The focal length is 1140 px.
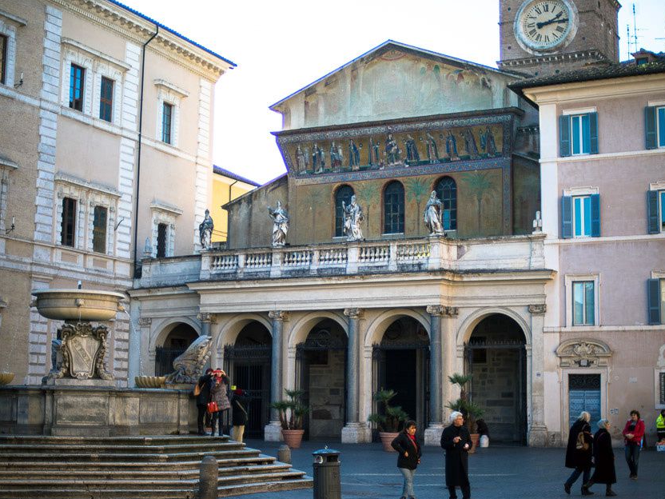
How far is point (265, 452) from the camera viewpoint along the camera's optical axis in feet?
97.7

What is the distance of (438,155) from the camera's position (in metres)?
38.8

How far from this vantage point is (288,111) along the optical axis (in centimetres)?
4190

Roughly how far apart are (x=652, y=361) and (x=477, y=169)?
912 centimetres

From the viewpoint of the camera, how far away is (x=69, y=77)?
37032 millimetres

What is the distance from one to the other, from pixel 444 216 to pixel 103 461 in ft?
71.9

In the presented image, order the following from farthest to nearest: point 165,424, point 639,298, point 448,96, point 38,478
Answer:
point 448,96 > point 639,298 > point 165,424 > point 38,478

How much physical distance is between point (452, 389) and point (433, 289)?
3.09 meters

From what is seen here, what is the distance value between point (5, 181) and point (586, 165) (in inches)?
688

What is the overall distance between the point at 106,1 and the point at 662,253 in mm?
19493

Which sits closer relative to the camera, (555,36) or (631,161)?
(631,161)

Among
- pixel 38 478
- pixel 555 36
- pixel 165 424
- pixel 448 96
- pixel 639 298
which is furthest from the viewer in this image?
pixel 555 36

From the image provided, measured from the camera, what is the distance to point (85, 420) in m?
19.6

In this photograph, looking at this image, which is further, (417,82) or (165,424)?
(417,82)

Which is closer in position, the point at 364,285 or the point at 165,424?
the point at 165,424

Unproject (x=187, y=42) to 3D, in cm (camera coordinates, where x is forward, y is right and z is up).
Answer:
(4163, -531, 756)

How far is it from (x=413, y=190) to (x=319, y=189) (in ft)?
12.3

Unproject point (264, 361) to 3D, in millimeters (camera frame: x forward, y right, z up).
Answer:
(39021, -2347, -3856)

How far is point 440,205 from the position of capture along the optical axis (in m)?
35.2

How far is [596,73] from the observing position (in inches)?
1341

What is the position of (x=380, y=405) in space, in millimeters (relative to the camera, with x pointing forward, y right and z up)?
(36637, 1534, -5040)

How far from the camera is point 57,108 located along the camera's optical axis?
3634 centimetres

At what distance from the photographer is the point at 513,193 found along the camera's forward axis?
37.4 metres
